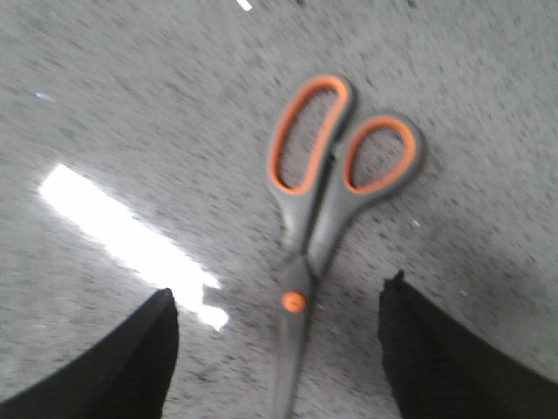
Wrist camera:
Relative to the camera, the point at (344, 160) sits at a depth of 0.22m.
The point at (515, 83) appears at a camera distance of 0.23m.
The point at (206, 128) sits 0.23m from the camera.
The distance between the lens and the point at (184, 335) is 0.22m.
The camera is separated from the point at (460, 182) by 0.23m.
